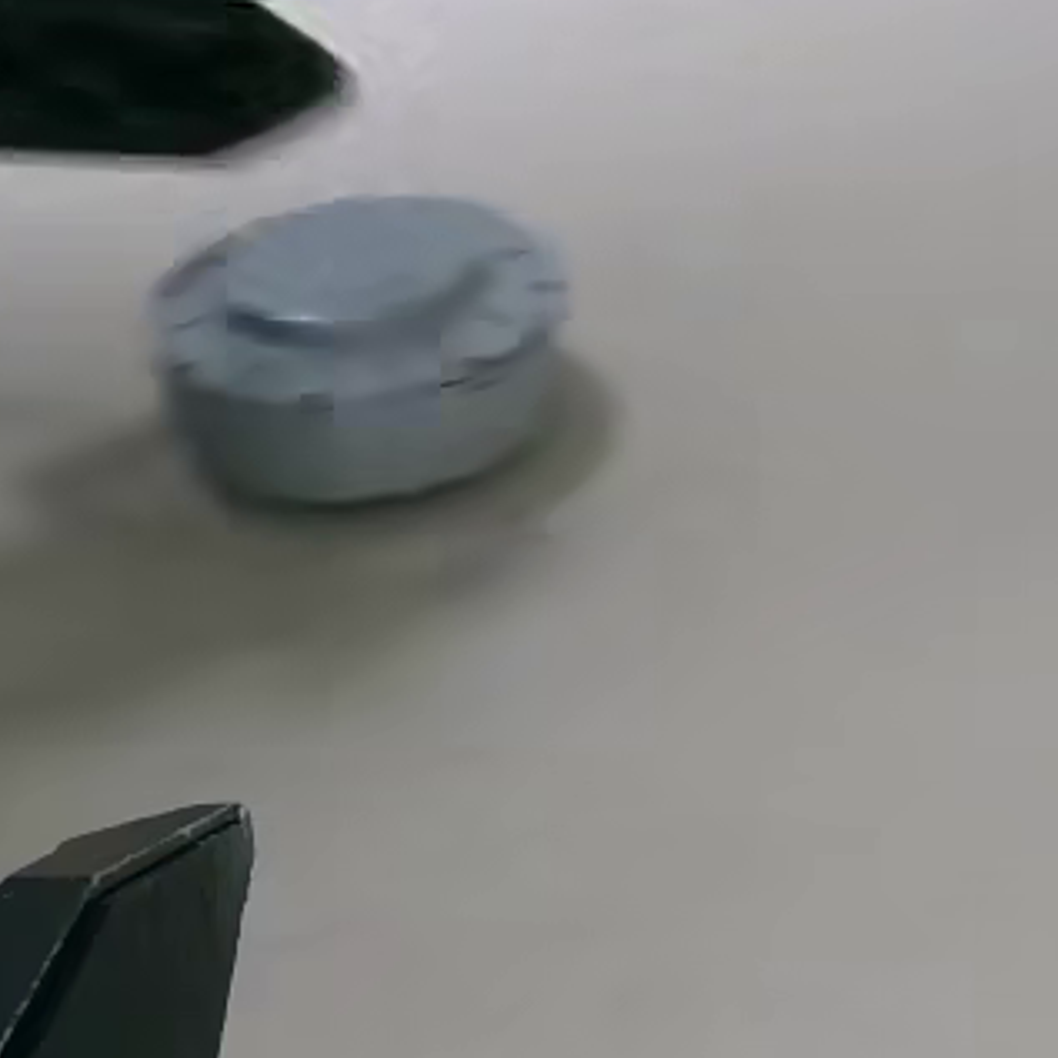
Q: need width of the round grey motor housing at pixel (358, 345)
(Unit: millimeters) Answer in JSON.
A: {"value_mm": 83}
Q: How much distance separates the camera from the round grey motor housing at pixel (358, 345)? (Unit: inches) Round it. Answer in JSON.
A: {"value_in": 11}
